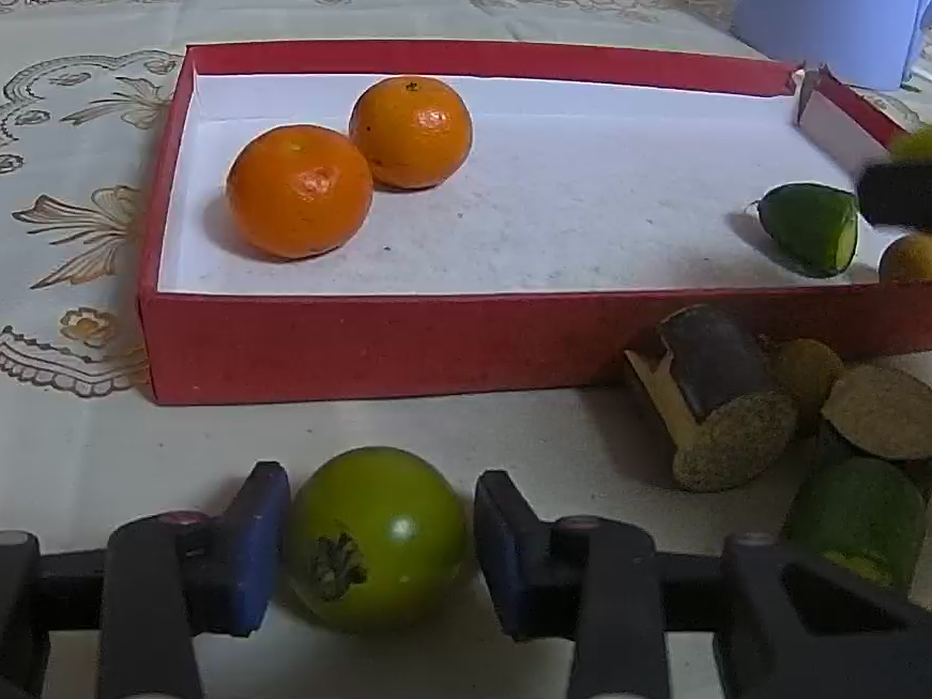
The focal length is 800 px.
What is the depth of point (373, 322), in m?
0.183
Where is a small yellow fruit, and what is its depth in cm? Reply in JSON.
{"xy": [911, 259], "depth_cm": 24.2}
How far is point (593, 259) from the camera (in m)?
0.262
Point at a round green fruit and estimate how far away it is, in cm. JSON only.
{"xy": [376, 540], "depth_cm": 12.7}
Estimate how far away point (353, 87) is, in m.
0.339
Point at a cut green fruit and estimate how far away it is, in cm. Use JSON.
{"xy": [810, 221], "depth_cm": 25.7}
